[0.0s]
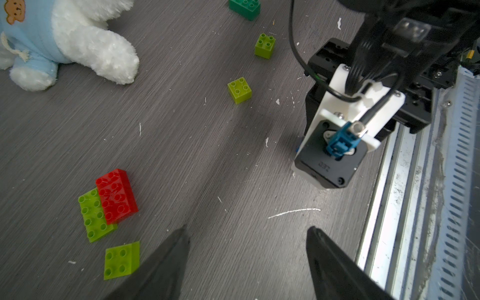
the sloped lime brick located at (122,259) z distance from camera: 21 cm.
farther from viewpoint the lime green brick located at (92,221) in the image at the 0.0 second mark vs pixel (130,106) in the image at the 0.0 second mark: Pixel (130,106) in the image at the 0.0 second mark.
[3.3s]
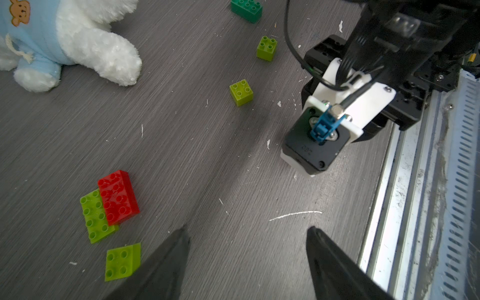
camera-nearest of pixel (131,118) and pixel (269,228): Pixel (269,228).
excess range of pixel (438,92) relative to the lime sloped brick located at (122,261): 11 cm.
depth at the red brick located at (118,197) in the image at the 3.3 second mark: 23 cm.
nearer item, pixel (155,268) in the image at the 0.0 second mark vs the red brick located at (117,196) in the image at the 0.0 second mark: Pixel (155,268) in the image at the 0.0 second mark.
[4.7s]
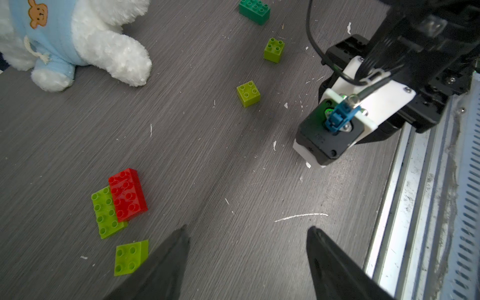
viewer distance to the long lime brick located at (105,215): 24 cm.
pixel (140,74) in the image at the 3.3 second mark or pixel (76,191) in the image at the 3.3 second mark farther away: Pixel (140,74) in the image at the 3.3 second mark.
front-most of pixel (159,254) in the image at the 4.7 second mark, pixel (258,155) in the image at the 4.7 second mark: Pixel (159,254) in the image at the 4.7 second mark.
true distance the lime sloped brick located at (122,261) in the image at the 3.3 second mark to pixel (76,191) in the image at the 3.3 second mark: 13 cm.
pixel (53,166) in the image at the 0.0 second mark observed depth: 26 cm.
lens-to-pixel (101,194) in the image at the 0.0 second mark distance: 23 cm.
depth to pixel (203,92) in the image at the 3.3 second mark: 31 cm.
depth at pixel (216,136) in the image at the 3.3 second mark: 28 cm.
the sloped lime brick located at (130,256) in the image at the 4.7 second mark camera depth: 21 cm.
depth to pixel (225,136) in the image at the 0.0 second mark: 28 cm.
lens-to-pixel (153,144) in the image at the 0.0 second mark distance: 27 cm.
